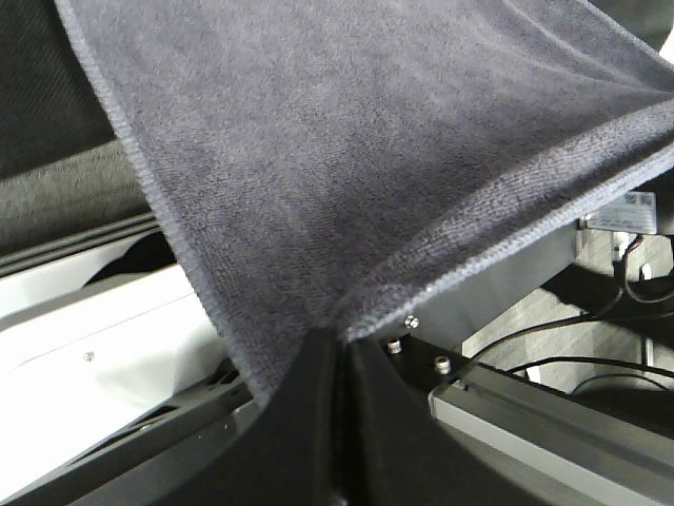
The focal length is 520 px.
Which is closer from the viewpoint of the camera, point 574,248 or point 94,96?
point 94,96

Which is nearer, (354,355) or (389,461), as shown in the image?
(389,461)

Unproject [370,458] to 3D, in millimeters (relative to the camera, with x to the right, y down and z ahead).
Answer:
(5, 30, 70)

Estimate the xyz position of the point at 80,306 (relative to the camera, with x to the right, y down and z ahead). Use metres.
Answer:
(-0.215, 0.064, 0.443)

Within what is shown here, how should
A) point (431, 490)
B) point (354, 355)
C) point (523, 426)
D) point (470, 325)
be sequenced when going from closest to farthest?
point (431, 490)
point (354, 355)
point (523, 426)
point (470, 325)

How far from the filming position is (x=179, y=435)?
1.070 ft

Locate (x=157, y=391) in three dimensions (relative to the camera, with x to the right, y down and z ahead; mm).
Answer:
(-166, 151, 488)

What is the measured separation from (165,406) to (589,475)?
1.043ft

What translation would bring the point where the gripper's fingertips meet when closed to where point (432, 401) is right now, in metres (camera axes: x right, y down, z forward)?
(0.054, 0.063, 0.169)

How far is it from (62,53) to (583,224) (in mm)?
482

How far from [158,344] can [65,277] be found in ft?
0.435

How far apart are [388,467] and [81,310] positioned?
43.9 centimetres

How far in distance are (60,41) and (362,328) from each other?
0.216 m

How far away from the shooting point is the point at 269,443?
7.3 cm

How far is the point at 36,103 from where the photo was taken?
0.795ft

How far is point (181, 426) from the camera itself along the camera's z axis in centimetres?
33.6

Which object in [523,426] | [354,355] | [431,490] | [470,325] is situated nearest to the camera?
[431,490]

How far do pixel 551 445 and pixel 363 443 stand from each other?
0.199 m

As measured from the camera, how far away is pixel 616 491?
20.9cm

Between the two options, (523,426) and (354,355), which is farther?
(523,426)

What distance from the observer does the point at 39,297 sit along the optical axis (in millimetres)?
517

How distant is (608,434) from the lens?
0.779 feet

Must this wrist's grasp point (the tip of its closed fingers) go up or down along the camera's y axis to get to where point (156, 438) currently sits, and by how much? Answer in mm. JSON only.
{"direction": "down", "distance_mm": 96}

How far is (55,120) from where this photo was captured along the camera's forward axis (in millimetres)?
248

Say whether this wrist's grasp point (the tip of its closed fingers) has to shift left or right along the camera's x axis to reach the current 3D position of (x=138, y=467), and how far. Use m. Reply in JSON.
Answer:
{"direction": "left", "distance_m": 0.111}

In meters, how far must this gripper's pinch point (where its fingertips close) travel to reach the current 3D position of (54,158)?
0.199

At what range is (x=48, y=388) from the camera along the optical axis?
0.438 meters
